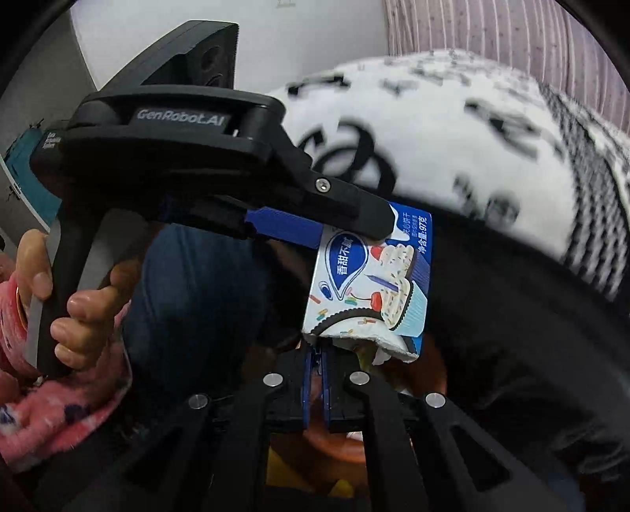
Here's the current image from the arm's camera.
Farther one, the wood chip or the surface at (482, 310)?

I can't find the wood chip in this picture.

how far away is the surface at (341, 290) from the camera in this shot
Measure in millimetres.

About 102 mm.

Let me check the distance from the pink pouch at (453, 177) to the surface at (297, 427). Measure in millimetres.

There isn't a pink pouch in this view.

